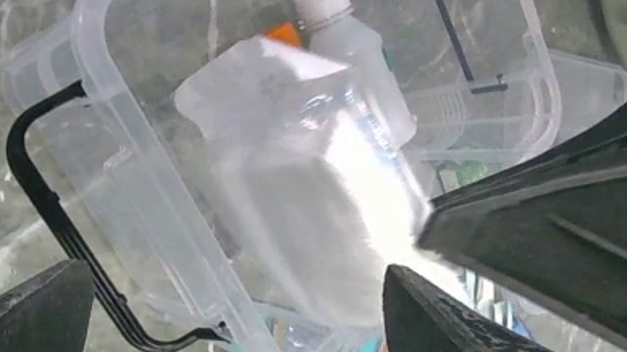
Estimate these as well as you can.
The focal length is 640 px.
**What's the distance from the claw tips to the white bottle located at x=338, y=37? I need it in metres.**
0.231 m

